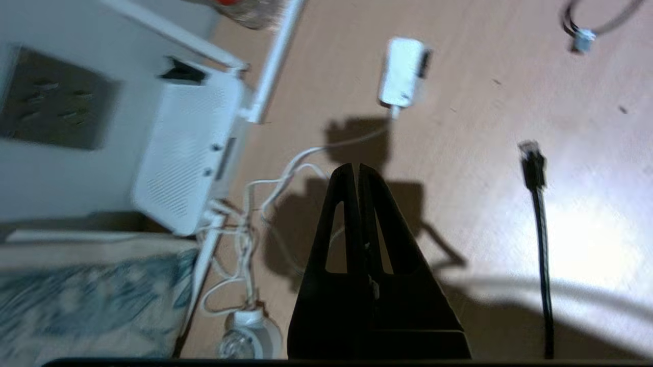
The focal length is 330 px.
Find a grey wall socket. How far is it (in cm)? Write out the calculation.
Pixel: (53, 105)
Endpoints: (45, 145), (69, 62)
Span in pixels = sqrt((69 - 45)^2 + (145 - 62)^2) = 86 px
Physical span ≈ 8.5 cm
Distance from the camera = focal length * physical span / span in pixels = 330 * 8.5 / 86 = 32.6 cm
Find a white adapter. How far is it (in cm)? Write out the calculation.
Pixel: (402, 74)
Endpoints: (398, 106), (411, 38)
Span in pixels = sqrt((411 - 398)^2 + (106 - 38)^2) = 69 px
Physical span ≈ 5.9 cm
Distance from the camera = focal length * physical span / span in pixels = 330 * 5.9 / 69 = 28.2 cm
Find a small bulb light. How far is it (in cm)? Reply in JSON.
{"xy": [247, 336], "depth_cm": 36.6}
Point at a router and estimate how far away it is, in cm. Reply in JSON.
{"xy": [185, 158], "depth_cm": 41.6}
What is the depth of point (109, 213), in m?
0.425
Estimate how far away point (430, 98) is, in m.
0.339
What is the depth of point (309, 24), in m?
0.397
